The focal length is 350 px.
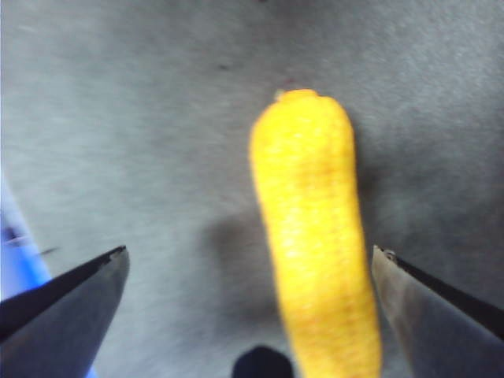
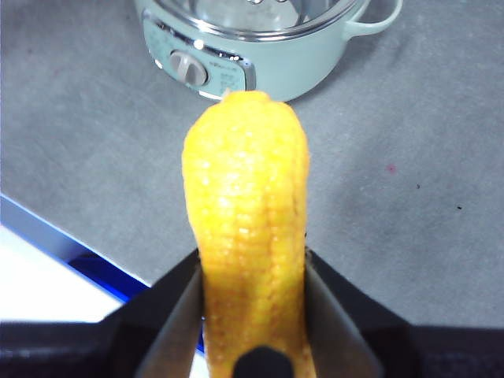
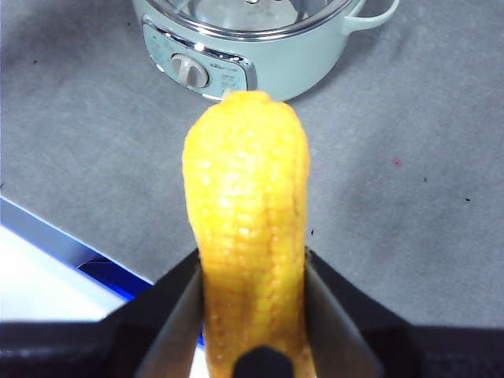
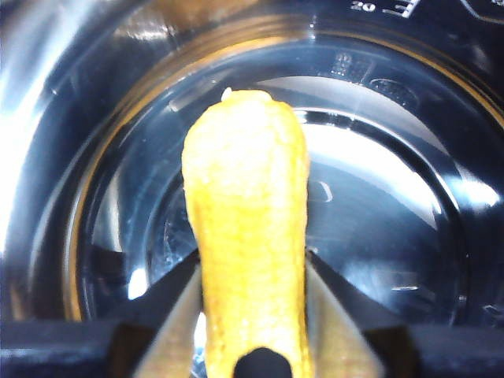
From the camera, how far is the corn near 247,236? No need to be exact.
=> approximately 0.10 m
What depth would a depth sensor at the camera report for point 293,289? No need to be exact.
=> approximately 0.10 m
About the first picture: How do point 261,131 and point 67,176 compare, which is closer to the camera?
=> point 261,131
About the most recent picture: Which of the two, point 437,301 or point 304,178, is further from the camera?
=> point 437,301
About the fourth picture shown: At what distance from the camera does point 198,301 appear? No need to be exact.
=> approximately 0.10 m
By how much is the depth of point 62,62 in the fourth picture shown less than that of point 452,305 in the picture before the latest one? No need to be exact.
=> 0.27 m
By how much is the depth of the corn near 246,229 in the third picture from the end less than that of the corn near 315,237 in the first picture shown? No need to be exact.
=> 0.03 m
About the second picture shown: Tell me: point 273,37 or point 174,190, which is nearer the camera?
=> point 273,37
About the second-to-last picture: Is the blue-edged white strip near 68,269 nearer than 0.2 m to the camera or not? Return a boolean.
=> false
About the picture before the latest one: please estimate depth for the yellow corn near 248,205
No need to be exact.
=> approximately 0.10 m
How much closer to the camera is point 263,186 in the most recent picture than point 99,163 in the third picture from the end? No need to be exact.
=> 0.30 m
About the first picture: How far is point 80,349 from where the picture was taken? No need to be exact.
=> approximately 0.10 m
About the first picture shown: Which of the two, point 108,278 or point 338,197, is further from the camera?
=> point 338,197
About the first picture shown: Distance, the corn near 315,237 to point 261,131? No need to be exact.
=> approximately 0.05 m
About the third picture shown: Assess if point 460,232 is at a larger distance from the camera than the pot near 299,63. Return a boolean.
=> true
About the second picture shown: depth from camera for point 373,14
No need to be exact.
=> approximately 0.48 m
